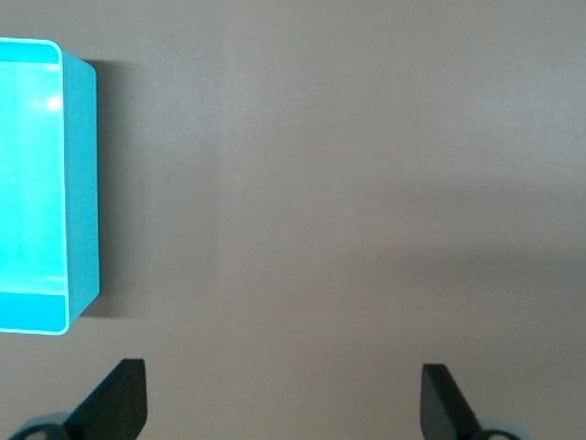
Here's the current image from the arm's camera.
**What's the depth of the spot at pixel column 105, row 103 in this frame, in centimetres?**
59.5 cm

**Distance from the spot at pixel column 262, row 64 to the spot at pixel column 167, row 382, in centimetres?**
44.5 cm

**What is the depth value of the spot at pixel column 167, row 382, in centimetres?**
65.6 cm

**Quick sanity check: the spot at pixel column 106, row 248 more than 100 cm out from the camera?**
no

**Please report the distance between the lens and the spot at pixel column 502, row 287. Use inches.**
24.1 in

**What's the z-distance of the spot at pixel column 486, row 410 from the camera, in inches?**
25.3 in

